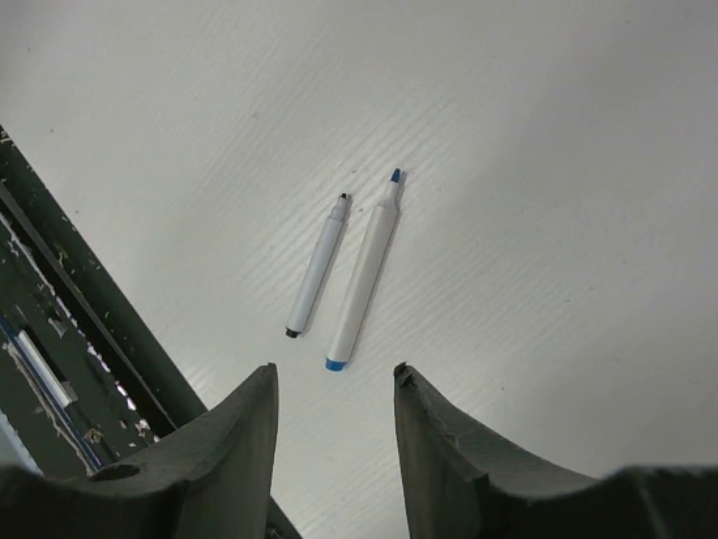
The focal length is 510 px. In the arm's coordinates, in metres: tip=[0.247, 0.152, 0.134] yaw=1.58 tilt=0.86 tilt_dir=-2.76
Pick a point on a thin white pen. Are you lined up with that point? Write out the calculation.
Thin white pen: pixel (323, 253)
Spot straight below the gripper: (429, 323)
Gap right in the picture ≈ -0.058 m
Gap up in the picture ≈ 0.037 m
Picture right, in the arm's axes = (cos(yaw), sin(yaw)) = (cos(1.58), sin(1.58)) = (-0.009, 1.000)
Picture up, in the arm's axes = (-sin(yaw), cos(yaw)) = (-1.000, -0.009)
Move = gap right × picture right + gap up × picture up = -0.058 × (-0.009, 1.000) + 0.037 × (-1.000, -0.009) = (-0.036, -0.058) m
New position = tip + move = (0.247, 0.152) + (-0.036, -0.058) = (0.211, 0.094) m
Distance to move = √((-0.036)² + (-0.058)²) = 0.068 m
Lined up (within 0.02 m)? 0.068 ≥ 0.02, so no
